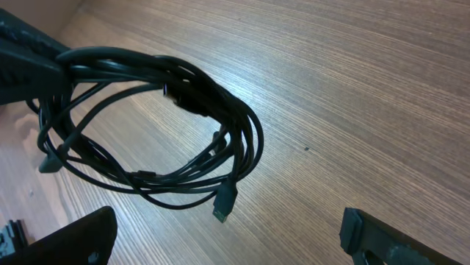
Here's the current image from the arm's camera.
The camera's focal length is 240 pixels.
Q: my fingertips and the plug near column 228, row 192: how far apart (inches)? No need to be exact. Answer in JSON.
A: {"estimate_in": 3}
